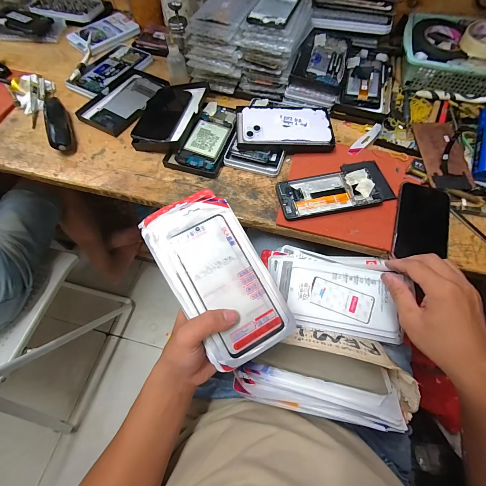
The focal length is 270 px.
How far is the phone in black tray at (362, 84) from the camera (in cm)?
56.5
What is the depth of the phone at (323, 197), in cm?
45.1
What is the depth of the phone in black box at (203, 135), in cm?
50.9
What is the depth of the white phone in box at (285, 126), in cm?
50.2
